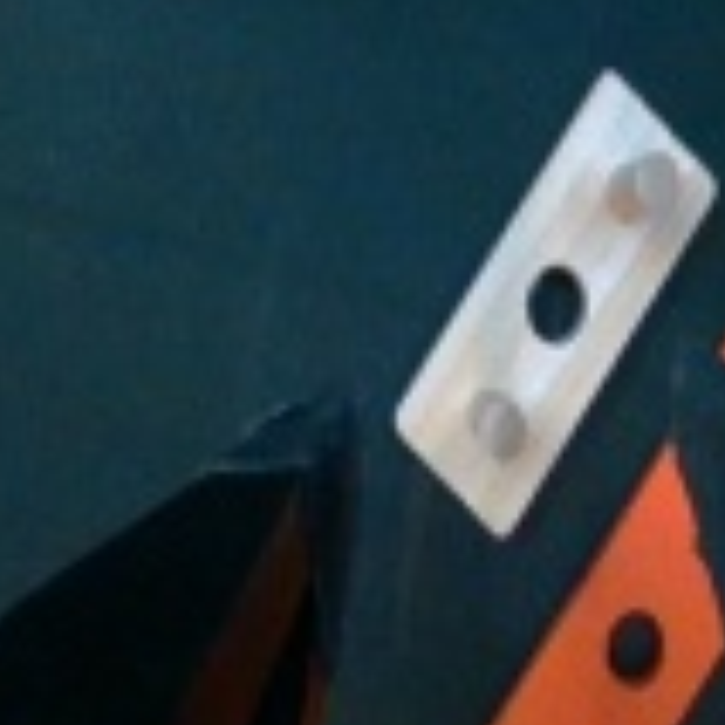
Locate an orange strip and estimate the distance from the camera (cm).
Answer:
[584, 694], 23.4 cm

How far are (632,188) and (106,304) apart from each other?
116 millimetres

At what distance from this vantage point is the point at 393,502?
23.8cm

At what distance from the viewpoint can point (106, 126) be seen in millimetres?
240

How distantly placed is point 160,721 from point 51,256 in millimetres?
173

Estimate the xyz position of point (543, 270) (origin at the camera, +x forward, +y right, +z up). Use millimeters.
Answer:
(232, 40, 15)

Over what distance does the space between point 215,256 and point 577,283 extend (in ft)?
0.260

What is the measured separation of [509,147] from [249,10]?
6.1 centimetres

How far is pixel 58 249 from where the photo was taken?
24.1 centimetres

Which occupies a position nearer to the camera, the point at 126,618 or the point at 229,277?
the point at 126,618

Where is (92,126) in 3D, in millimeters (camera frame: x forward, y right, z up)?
(240, -59, 39)

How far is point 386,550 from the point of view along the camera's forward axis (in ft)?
0.782

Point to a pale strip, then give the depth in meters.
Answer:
(557, 311), 0.233 meters

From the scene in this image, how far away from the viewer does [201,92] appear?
238 millimetres

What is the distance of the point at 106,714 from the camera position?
82mm

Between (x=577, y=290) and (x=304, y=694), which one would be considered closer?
(x=304, y=694)

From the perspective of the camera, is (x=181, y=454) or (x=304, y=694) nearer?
(x=304, y=694)

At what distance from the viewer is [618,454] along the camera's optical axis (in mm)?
234

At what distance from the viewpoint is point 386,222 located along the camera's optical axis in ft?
0.773
